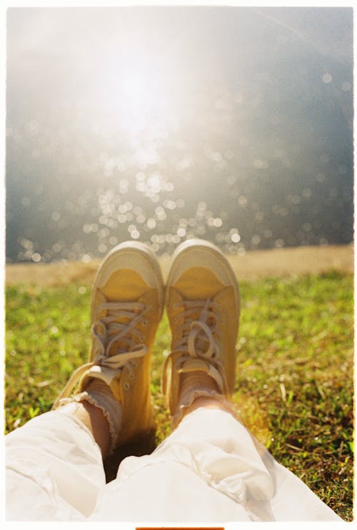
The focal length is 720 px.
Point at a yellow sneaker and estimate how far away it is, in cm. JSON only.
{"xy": [123, 334], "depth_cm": 91.6}
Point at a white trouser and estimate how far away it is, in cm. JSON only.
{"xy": [154, 480], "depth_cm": 63.9}
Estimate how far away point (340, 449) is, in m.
0.810
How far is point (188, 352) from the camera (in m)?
0.896
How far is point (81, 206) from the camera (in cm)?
134.2
